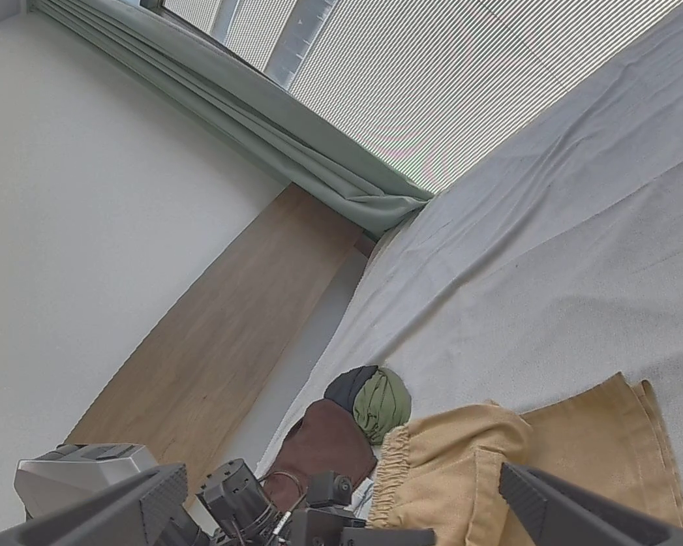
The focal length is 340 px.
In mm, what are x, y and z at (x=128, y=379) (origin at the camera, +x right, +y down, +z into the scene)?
(-620, 302, 853)

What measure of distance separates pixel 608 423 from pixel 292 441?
1.820ft

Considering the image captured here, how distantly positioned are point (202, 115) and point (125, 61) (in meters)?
0.532

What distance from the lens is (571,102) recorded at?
75.0 centimetres

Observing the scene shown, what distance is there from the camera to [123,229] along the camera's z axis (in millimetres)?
1069

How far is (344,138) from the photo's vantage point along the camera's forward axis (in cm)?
128.0

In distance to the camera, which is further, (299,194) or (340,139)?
(299,194)

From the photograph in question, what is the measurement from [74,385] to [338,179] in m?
1.173

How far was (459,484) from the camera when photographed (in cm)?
20.8

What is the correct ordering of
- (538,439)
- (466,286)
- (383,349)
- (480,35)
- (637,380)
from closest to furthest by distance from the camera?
(637,380), (538,439), (466,286), (383,349), (480,35)

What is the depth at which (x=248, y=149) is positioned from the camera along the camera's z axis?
1.392 meters

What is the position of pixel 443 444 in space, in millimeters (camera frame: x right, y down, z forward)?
(80, 132, 236)

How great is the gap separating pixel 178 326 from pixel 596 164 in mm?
1143

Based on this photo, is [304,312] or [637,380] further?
[304,312]

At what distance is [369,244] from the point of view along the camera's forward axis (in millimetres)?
1543

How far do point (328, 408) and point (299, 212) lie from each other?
0.976 m

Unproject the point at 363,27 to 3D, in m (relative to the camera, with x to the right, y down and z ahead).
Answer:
(0.078, -0.869, 1.057)

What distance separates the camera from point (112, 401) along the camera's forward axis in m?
0.804

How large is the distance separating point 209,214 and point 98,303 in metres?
0.530

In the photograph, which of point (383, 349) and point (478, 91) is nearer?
point (383, 349)

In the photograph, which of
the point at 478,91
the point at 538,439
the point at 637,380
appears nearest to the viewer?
the point at 637,380

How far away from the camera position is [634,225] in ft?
1.137

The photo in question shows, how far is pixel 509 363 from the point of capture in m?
0.397
